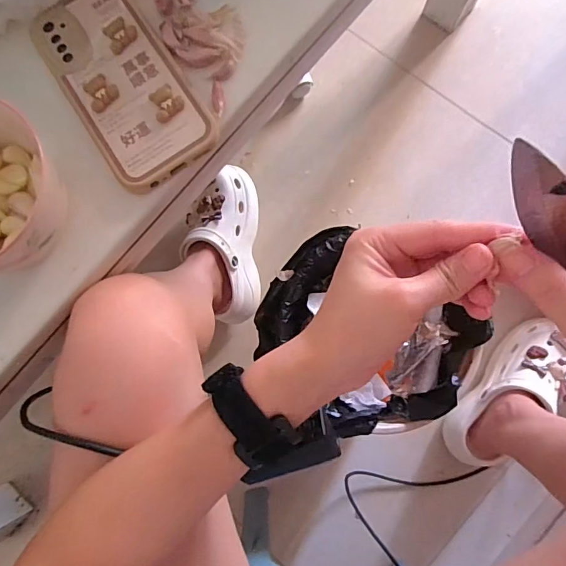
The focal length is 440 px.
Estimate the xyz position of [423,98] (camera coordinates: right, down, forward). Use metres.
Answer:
(0.254, -0.337, 0.836)

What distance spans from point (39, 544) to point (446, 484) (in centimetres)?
67.3

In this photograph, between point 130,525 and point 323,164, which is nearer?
point 130,525

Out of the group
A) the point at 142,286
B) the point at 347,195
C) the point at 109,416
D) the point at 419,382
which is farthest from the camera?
the point at 347,195

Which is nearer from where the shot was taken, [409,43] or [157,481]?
[157,481]

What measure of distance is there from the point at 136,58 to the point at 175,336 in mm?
202

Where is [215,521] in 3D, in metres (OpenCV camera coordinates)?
(-0.057, 0.197, 0.352)

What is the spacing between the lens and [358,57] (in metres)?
0.841

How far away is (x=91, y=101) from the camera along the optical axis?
1.011 ft

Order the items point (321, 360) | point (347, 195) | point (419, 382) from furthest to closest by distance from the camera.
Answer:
point (347, 195)
point (419, 382)
point (321, 360)

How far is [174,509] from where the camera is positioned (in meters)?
0.251

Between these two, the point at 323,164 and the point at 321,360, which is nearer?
the point at 321,360

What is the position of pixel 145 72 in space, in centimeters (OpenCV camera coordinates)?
(-9.9, -15.1, 31.4)

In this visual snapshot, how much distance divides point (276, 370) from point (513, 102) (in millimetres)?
818

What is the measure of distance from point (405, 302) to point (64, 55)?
0.299 m

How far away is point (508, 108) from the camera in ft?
2.736

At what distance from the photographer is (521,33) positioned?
2.827 feet

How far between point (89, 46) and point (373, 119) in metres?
0.619

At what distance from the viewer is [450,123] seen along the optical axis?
0.819 metres

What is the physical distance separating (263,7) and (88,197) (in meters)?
0.218

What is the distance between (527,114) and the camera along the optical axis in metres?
0.834

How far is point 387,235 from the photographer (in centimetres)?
24.7

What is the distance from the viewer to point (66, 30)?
322mm
